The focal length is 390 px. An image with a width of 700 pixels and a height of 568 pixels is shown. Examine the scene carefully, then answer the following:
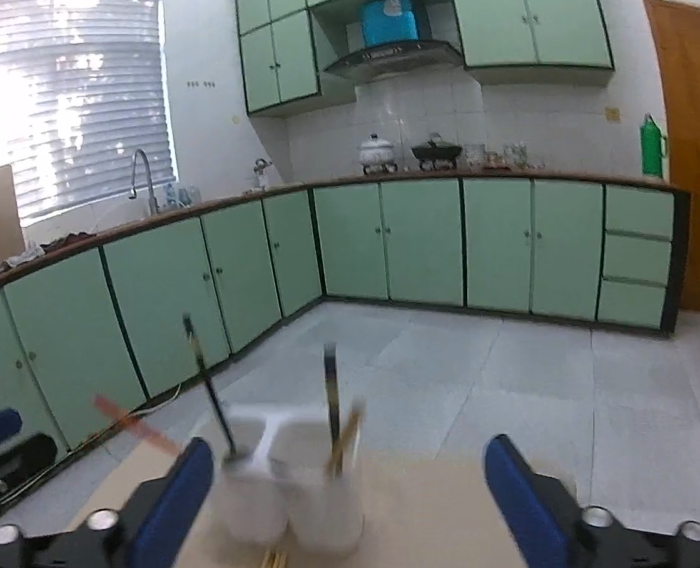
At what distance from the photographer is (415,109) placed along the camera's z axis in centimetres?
236.7

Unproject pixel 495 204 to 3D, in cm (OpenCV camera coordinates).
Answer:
(72.2, -41.2, 180.2)

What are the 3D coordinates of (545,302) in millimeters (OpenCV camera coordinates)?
(1009, 73, 1809)

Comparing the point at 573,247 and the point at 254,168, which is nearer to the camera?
the point at 573,247

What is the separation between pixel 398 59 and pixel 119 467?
226.4 cm

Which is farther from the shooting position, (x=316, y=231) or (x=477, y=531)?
(x=316, y=231)

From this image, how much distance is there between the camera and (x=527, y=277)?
1.829m

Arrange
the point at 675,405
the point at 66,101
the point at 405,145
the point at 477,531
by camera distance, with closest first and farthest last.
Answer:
the point at 477,531 → the point at 675,405 → the point at 66,101 → the point at 405,145

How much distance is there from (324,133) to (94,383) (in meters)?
2.307

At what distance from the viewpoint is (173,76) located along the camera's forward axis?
1955 mm

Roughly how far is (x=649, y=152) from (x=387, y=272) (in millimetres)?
1663

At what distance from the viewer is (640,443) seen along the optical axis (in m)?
0.903

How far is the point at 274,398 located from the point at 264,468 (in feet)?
4.191

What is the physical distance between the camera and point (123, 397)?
1317 millimetres

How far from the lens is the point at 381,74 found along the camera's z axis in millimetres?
2286

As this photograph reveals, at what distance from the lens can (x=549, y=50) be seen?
1460 millimetres

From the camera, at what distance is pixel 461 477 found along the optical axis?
36.9 centimetres

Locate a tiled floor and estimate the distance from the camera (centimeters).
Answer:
(537, 384), 134.3 centimeters
